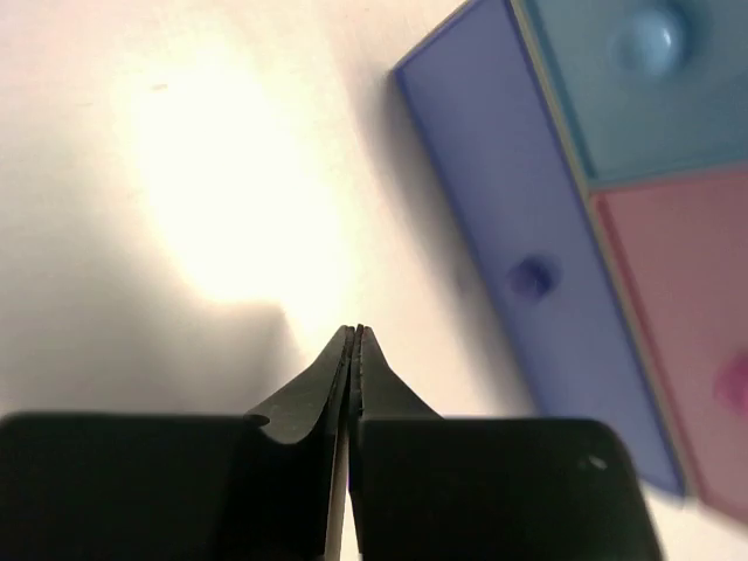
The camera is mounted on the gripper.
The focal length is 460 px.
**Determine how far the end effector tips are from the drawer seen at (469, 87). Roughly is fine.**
0.11 m

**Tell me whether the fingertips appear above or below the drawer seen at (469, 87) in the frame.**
below

